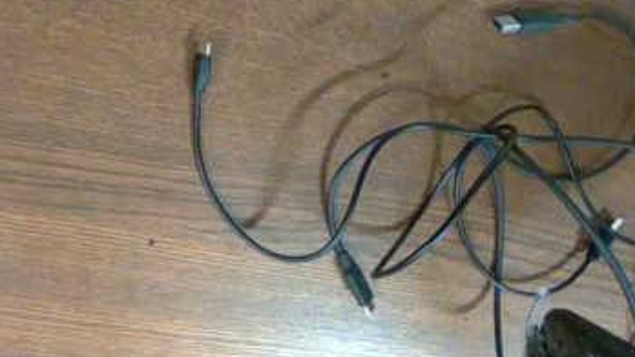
How should I move, left or right, to get my gripper in line with the small plug near 353,272? Format: JSON

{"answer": "right"}

In gripper-forward terms, how far away is the small plug near 353,272 from the tips, in meters? Roughly is fine. Format: JSON

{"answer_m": 0.21}

